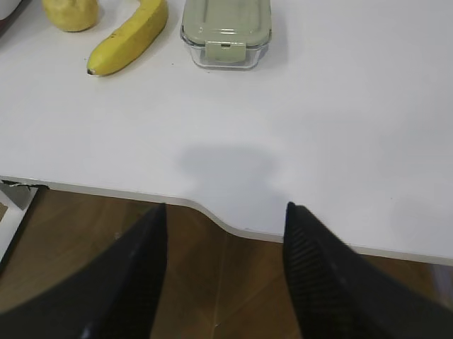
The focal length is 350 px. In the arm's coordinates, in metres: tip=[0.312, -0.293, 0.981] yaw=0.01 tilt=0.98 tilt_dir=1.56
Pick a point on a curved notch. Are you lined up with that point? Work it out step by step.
Curved notch: at (213, 215)
Spot straight below the gripper: (213, 312)
Error right in the image ~ 0.000 m
Error up in the image ~ 0.086 m
Image right, in the arm's axes = (cos(yaw), sin(yaw)) = (cos(0.01), sin(0.01)) = (1.000, 0.010)
Image up, in the arm's axes = (-sin(yaw), cos(yaw)) = (-0.010, 1.000)
Move = error right * image right + error up * image up = 0.000 * (1.000, 0.010) + 0.086 * (-0.010, 1.000) = (-0.001, 0.086) m
Goal = tip + move = (0.312, -0.293) + (-0.001, 0.086) = (0.311, -0.207) m
Length of the move = sqrt((-0.001)**2 + 0.086**2) = 0.086 m
Lined up (within 0.02 m)? 0.086 >= 0.02, so no
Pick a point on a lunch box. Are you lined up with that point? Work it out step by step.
Lunch box: at (226, 32)
Spot straight below the gripper: (213, 312)
Error right in the image ~ 0.013 m
Error up in the image ~ 0.283 m
Image right, in the arm's axes = (cos(yaw), sin(yaw)) = (cos(0.01), sin(0.01)) = (1.000, 0.010)
Image up, in the arm's axes = (-sin(yaw), cos(yaw)) = (-0.010, 1.000)
Move = error right * image right + error up * image up = 0.013 * (1.000, 0.010) + 0.283 * (-0.010, 1.000) = (0.010, 0.283) m
Goal = tip + move = (0.312, -0.293) + (0.010, 0.283) = (0.322, -0.010) m
Length of the move = sqrt(0.010**2 + 0.283**2) = 0.283 m
Lined up (within 0.02 m)? 0.283 >= 0.02, so no
